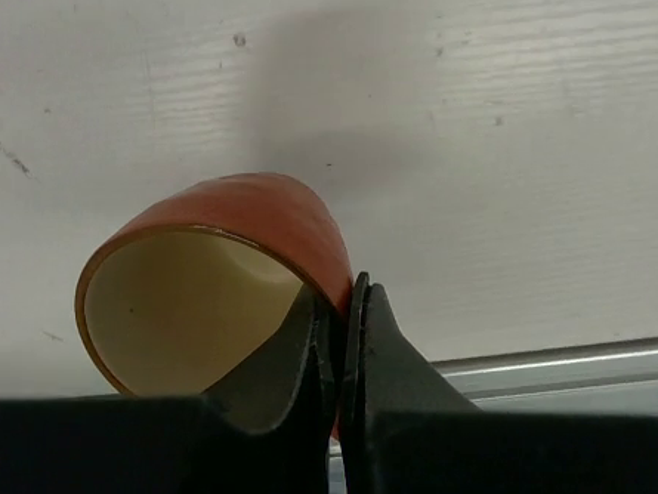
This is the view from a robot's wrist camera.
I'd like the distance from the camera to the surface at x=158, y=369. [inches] 6.1 inches
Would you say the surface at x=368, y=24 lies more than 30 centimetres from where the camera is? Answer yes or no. No
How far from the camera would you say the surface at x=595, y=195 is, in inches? 8.3 inches
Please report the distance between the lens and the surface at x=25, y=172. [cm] 22.3 centimetres
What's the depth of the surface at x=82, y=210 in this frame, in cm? 23.0 centimetres
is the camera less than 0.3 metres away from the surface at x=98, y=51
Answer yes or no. Yes
